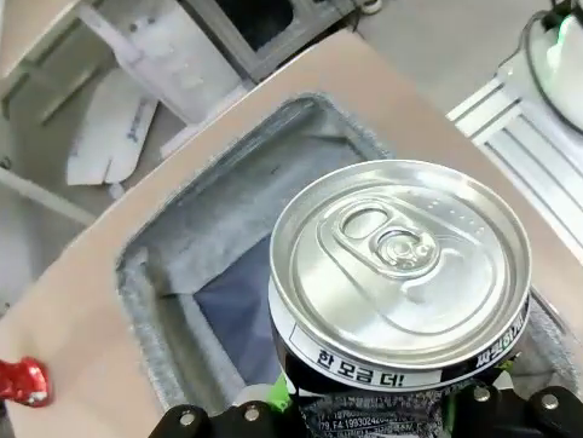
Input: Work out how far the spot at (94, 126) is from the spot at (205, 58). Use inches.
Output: 28.4 inches.
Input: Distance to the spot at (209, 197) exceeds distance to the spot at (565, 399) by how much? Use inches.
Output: 10.5 inches.
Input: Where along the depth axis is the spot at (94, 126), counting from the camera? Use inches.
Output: 71.7 inches.
